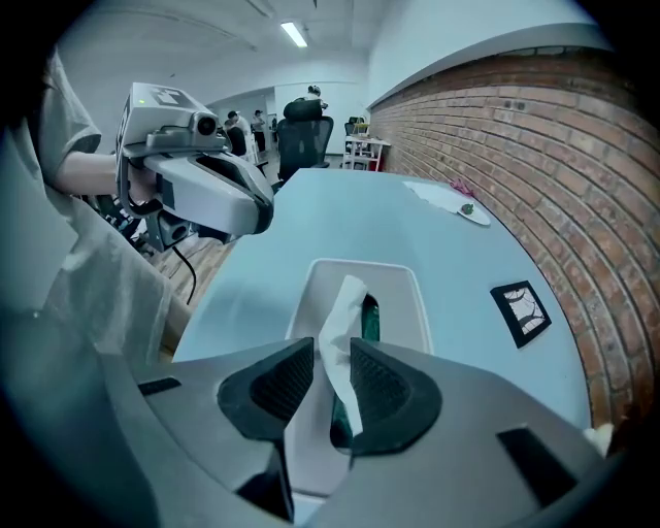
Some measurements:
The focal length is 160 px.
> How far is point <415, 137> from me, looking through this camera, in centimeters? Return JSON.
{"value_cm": 106.5}
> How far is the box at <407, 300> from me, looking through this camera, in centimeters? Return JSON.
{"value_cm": 20.2}
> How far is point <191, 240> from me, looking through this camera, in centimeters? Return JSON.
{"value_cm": 147.6}
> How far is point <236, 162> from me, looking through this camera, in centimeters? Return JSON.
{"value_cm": 11.4}
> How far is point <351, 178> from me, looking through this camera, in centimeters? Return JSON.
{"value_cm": 54.5}
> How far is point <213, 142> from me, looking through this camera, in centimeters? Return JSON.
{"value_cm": 10.7}
